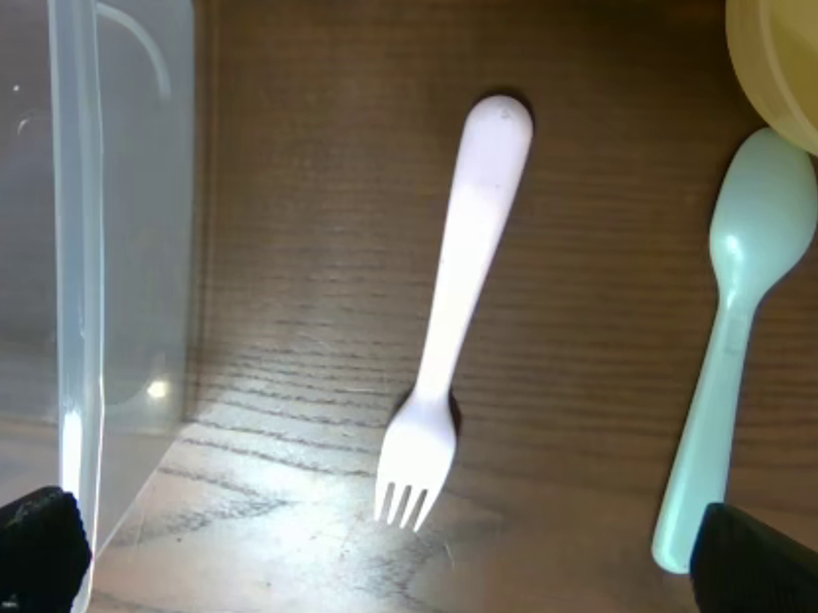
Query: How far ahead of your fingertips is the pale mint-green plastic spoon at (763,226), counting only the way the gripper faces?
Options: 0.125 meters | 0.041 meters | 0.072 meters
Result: 0.125 meters
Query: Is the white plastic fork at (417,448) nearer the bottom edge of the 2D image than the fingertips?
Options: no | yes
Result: no
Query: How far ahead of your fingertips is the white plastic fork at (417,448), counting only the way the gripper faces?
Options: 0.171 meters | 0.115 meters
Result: 0.115 meters
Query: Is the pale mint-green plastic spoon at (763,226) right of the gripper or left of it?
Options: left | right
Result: right
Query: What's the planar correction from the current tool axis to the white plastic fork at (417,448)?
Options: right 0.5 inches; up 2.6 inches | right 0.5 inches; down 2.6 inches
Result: right 0.5 inches; down 2.6 inches
